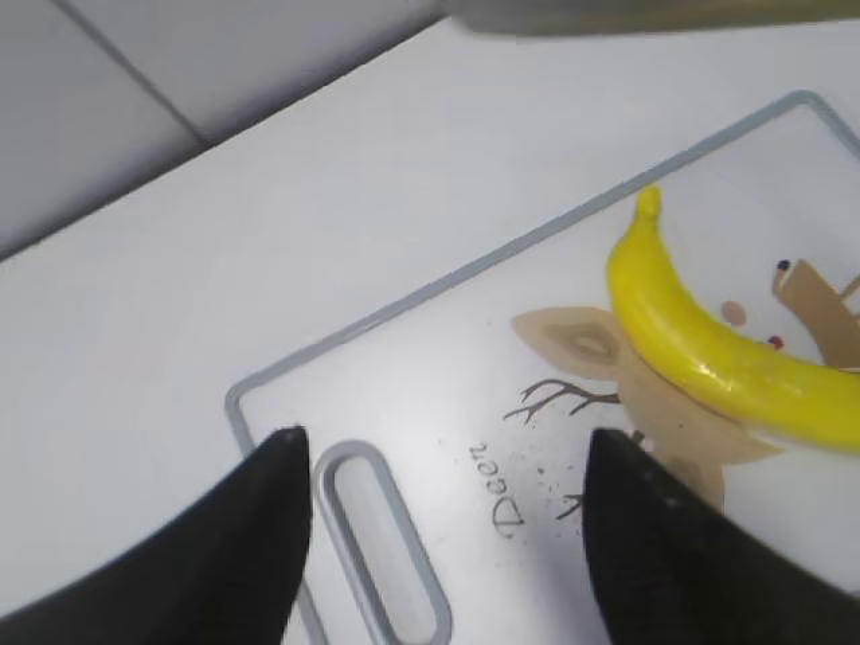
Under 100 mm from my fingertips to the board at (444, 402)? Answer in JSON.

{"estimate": false}

